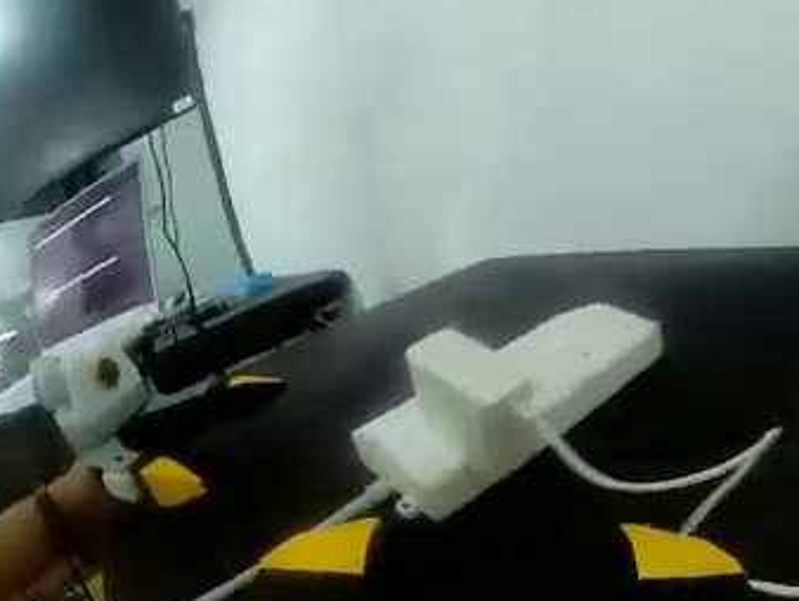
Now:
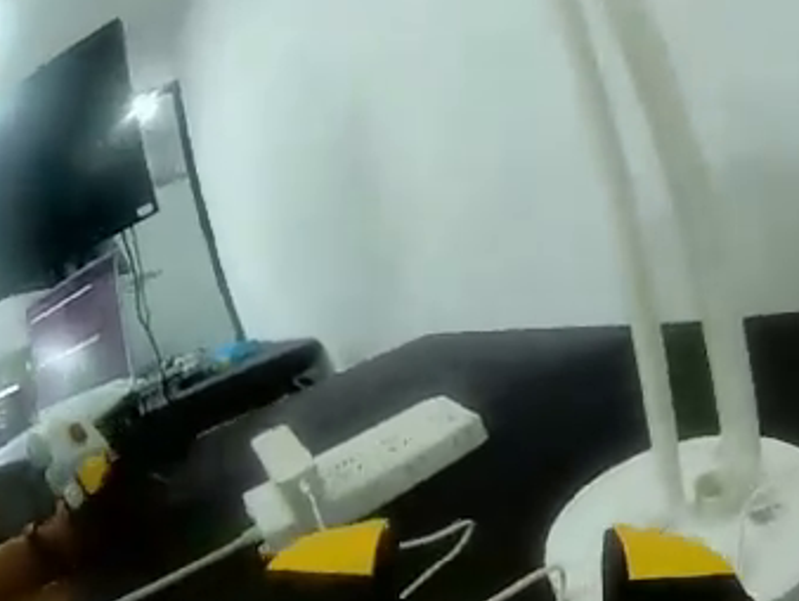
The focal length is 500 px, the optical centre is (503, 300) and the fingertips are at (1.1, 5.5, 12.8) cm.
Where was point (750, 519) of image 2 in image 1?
out of view
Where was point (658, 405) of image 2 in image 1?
out of view
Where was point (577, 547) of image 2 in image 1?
out of view
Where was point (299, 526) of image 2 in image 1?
[478, 465]
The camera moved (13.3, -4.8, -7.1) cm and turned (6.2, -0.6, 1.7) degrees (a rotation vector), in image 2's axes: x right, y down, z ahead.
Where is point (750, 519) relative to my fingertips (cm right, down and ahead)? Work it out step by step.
Match in image 1: out of view, so can't triangulate
Estimated depth ≈ 19.2 cm
Right of the camera ≈ 11.3 cm
Down from the camera ≈ 10.0 cm
Offset = (right, down, depth) - fingertips = (11.3, 10.0, 19.2) - (1.1, 5.5, 12.8) = (10.2, 4.5, 6.4) cm
Between the fingers? no
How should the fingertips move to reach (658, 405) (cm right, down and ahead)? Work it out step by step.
Match in image 1: out of view, so can't triangulate
Estimated depth ≈ 20.4 cm
Right of the camera ≈ 6.7 cm
Down from the camera ≈ 4.5 cm
Offset = (right, down, depth) - fingertips = (6.7, 4.5, 20.4) - (1.1, 5.5, 12.8) = (5.6, -1.0, 7.6) cm
Between the fingers? no
